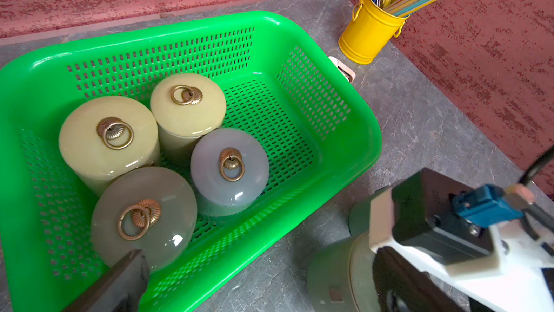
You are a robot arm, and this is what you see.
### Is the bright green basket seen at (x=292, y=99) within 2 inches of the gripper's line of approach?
no

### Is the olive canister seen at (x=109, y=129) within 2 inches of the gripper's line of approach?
no

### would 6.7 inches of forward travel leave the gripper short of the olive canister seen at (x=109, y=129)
no

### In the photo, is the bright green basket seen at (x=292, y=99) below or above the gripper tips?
above

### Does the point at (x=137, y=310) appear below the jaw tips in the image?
yes

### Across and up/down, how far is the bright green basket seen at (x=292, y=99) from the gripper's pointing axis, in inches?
right by 2.2 inches, then down by 2.4 inches

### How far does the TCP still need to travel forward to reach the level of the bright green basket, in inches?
approximately 12.7 inches

